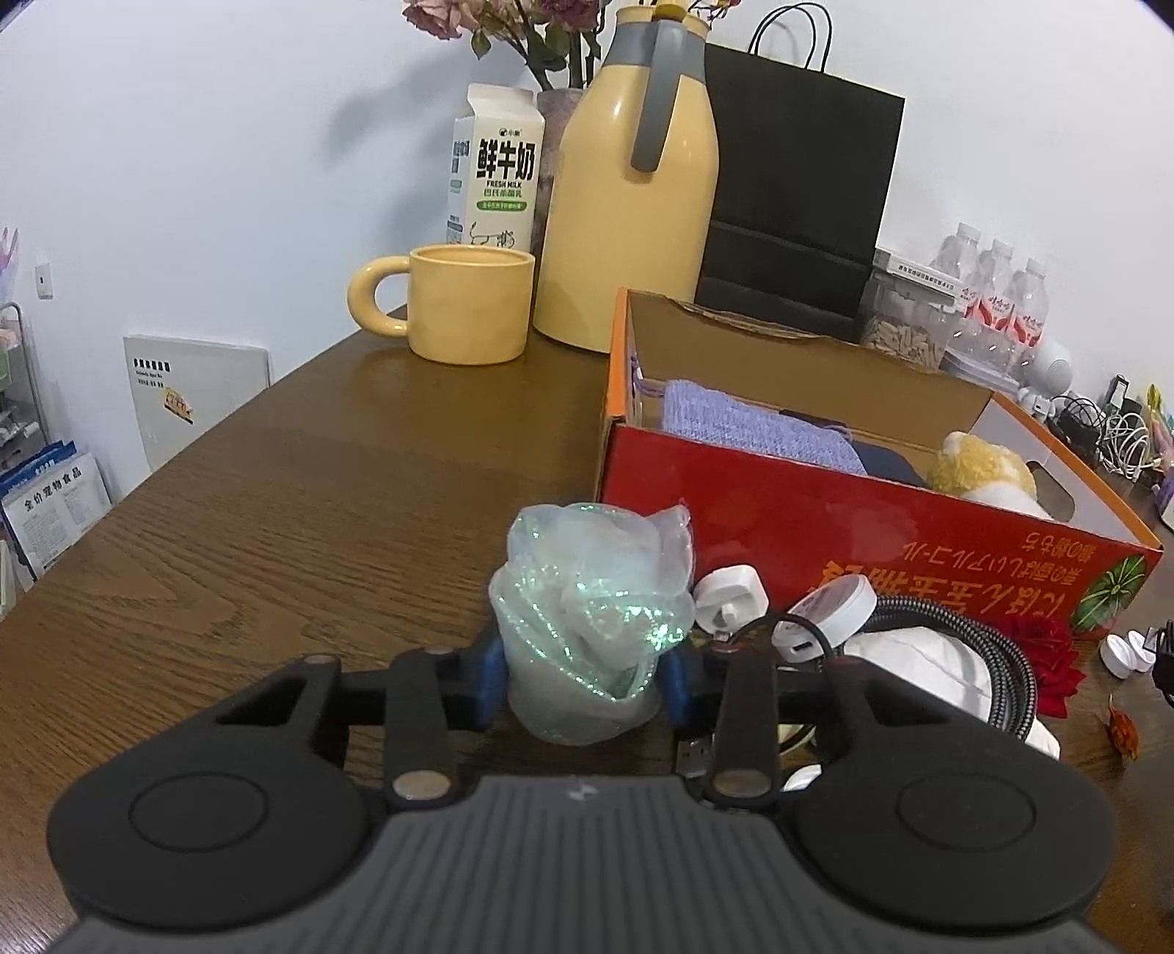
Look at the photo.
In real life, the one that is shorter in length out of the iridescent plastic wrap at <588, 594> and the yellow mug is the iridescent plastic wrap.
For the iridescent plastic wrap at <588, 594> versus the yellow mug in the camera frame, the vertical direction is down.
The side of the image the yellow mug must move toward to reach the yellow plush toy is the right.
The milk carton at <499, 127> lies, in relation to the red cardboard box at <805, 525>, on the left side of it in the image.
